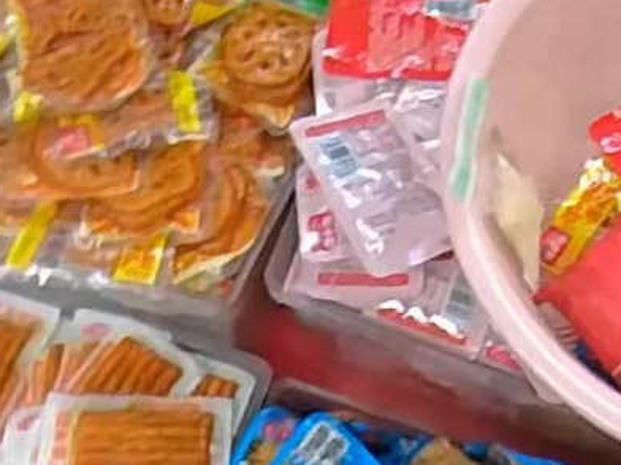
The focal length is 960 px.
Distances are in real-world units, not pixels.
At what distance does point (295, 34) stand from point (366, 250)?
181 millimetres

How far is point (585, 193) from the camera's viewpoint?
0.541 meters

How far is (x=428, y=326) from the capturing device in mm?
583

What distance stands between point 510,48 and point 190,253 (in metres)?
0.244

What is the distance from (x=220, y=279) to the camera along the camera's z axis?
24.51 inches

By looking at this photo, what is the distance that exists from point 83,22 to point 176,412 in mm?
272

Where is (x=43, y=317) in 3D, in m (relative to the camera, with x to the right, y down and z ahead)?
(-0.192, 0.060, 0.717)

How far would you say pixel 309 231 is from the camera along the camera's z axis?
0.601 m

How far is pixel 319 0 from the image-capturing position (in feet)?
2.232

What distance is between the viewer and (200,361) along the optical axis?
67.5cm

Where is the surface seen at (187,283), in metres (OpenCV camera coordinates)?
(-0.077, 0.032, 0.624)

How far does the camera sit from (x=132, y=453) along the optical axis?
63.8 cm

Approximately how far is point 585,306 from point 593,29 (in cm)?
17.2

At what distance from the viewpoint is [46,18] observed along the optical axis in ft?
2.176

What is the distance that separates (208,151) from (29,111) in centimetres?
11.5

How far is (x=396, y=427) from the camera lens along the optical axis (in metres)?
0.652

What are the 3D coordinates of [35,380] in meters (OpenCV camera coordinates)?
(-0.189, 0.101, 0.688)

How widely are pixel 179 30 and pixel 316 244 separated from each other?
0.643 feet
